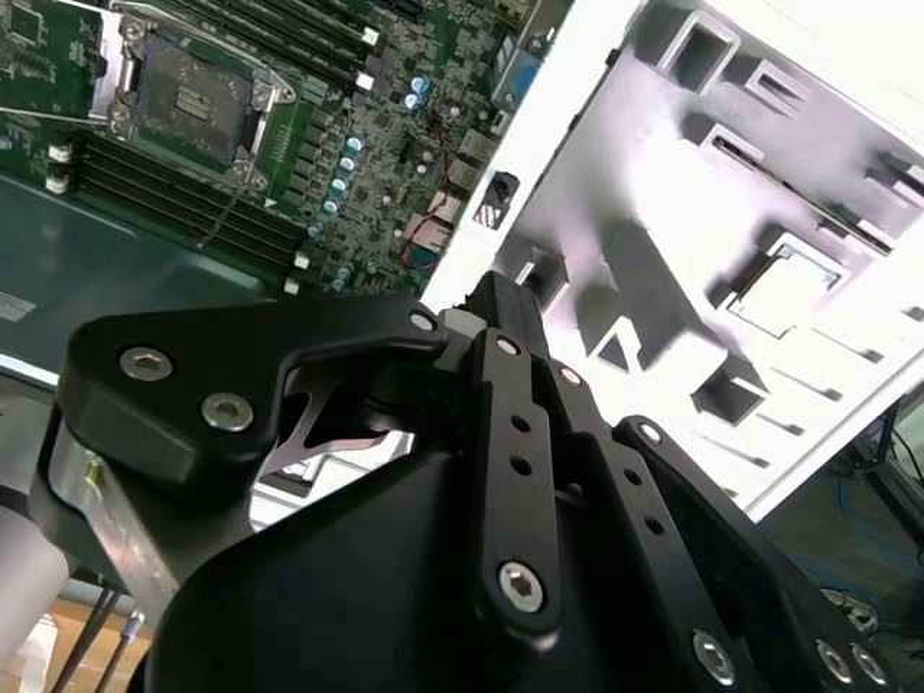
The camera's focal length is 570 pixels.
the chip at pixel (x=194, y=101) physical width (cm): 6
